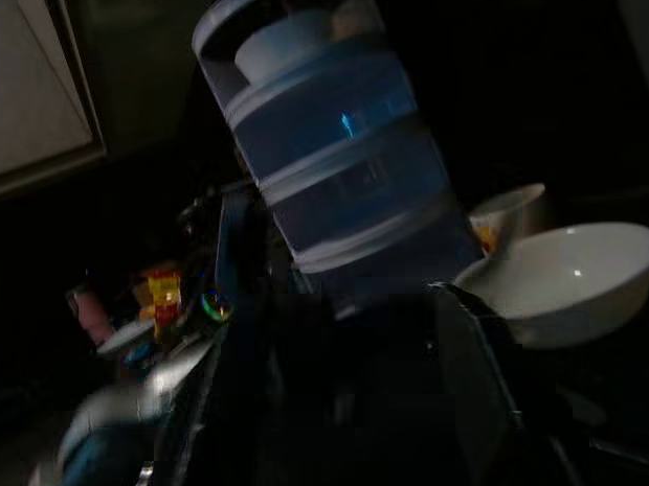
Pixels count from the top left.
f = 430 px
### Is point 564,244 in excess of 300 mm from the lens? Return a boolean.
true

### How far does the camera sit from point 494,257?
By my estimate, point 494,257 is 428 mm from the camera.

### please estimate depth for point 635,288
In this image, the depth of point 635,288 is roughly 277 mm.

